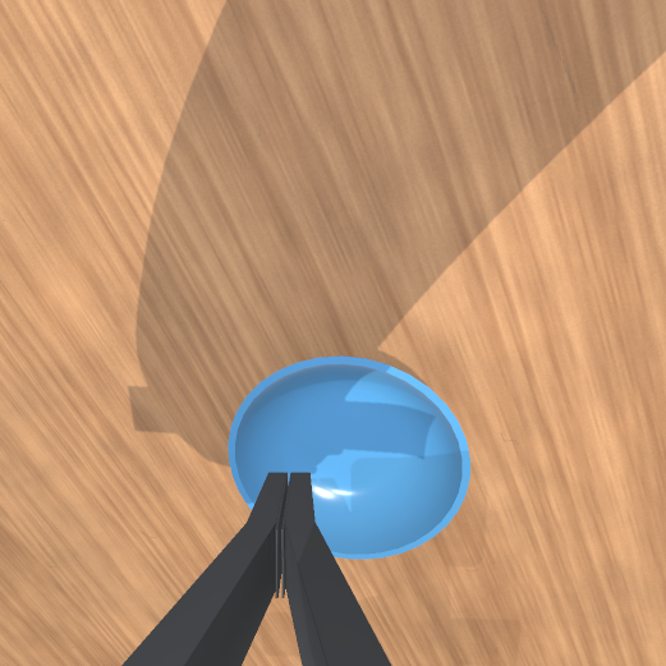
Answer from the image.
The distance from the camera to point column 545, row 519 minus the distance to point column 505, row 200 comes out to 0.042 m.
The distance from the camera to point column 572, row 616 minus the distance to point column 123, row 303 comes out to 0.027 m.
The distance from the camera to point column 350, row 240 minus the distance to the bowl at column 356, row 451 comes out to -0.027 m.
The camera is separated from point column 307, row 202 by 0.136 m.
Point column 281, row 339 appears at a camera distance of 0.156 m.
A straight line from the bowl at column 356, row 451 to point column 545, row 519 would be 0.096 m long.
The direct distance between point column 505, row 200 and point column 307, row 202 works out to 0.073 m.
